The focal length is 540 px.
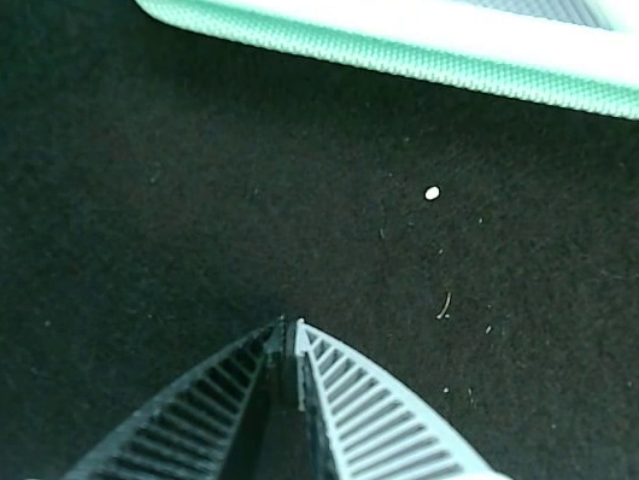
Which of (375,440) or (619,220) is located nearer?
(375,440)

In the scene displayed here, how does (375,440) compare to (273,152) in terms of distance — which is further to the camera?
(273,152)

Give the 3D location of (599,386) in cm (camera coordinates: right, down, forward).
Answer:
(8.1, 4.3, 15.5)

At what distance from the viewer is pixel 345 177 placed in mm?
165

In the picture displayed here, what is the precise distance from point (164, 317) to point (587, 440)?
12.9 cm

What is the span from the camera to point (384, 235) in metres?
0.163

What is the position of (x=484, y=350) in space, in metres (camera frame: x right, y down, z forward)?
(0.049, 0.033, 0.158)

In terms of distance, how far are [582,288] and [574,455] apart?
1.90 inches

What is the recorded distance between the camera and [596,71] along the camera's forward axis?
0.139 meters

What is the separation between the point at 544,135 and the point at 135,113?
0.124 m

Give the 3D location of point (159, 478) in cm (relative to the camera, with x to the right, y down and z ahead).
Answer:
(-2.5, 3.8, 8.7)

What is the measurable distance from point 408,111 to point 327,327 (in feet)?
0.228

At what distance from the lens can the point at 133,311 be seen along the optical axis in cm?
16.6

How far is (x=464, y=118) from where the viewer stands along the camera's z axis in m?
0.164

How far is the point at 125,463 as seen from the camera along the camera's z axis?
88mm

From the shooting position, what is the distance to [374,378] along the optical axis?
11.1 centimetres

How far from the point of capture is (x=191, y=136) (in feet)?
0.554

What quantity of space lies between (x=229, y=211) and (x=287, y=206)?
0.69 inches

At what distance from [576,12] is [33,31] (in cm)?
16.2

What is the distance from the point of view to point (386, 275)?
0.532 ft

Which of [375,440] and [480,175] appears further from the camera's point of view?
[480,175]
